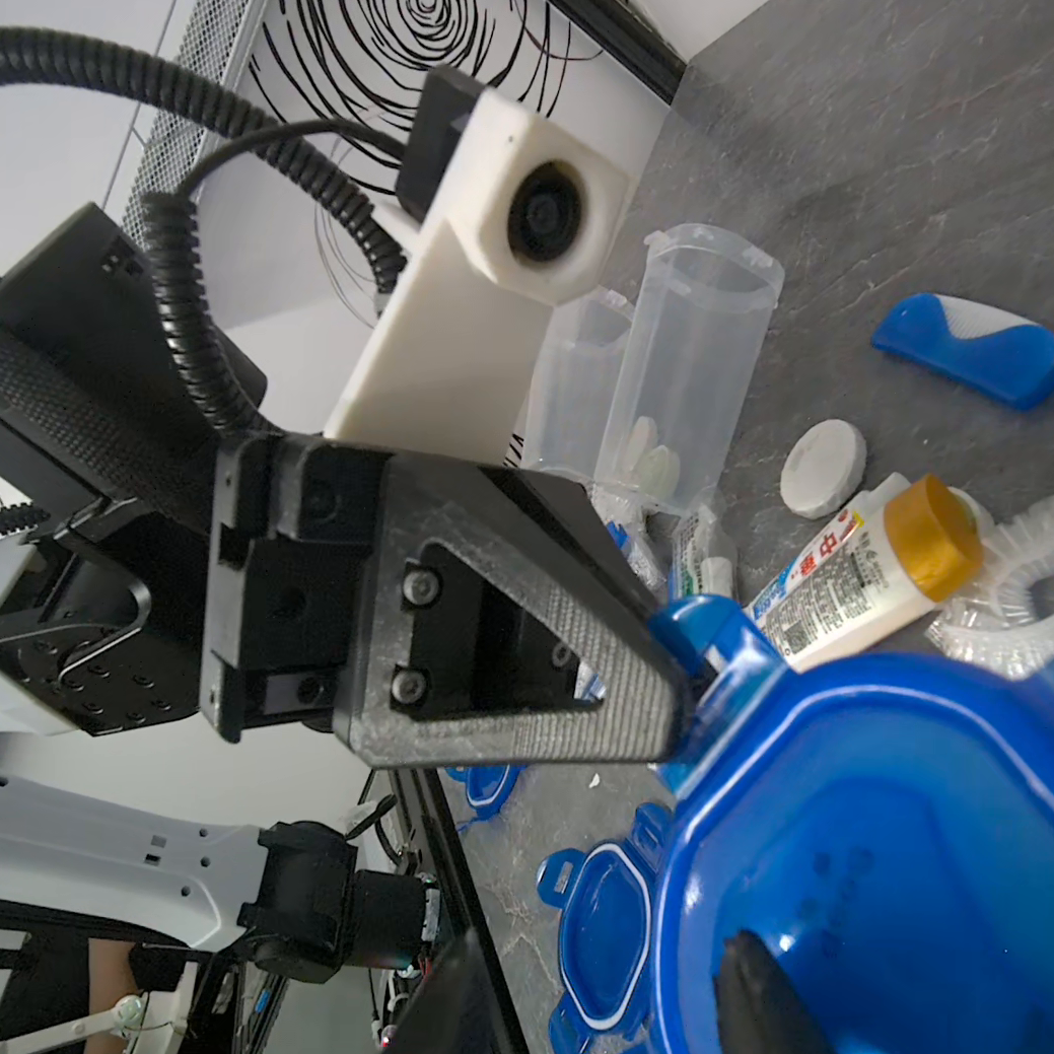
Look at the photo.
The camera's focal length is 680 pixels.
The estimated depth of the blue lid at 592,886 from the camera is thirty-eight centimetres.
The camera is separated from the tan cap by twenty-three centimetres.
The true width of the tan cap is three centimetres.
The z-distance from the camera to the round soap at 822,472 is thirty-three centimetres.
